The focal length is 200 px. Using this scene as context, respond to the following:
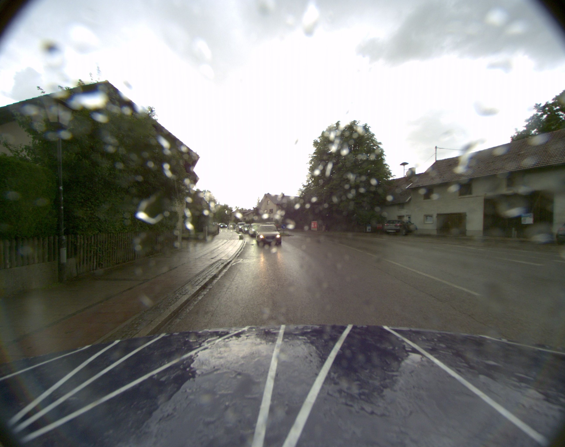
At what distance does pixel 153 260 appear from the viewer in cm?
825

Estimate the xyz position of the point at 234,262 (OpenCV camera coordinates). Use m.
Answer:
(-2.13, 1.62, 8.66)

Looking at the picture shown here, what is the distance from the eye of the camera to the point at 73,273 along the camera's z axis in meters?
4.96

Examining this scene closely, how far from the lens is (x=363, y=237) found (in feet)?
62.7

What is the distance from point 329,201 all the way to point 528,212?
16.2 m

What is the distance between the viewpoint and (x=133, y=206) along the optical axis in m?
7.25

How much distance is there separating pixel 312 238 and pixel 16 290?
17.4 metres

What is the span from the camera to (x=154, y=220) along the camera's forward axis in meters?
8.50

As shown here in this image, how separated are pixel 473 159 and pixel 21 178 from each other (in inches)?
1216

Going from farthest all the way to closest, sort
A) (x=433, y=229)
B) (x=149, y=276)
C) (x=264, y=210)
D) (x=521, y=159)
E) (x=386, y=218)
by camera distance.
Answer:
1. (x=264, y=210)
2. (x=386, y=218)
3. (x=433, y=229)
4. (x=521, y=159)
5. (x=149, y=276)

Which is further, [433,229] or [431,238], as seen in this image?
[433,229]

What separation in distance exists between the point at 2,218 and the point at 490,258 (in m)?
14.4

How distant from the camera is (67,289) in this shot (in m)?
4.57

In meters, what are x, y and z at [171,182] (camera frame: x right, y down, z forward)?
(-4.48, -1.71, 7.94)

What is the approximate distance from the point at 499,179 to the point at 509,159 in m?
2.52

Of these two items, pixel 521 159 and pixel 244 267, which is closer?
pixel 244 267

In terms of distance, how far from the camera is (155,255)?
28.1 feet

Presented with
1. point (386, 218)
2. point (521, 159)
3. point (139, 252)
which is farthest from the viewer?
point (386, 218)

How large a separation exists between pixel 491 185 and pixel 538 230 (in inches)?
180

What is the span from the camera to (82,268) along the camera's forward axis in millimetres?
5197

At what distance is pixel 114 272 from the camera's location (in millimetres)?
6119

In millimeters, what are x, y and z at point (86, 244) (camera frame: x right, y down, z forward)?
(-5261, 501, 5304)

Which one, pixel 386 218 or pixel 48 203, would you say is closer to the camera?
pixel 48 203
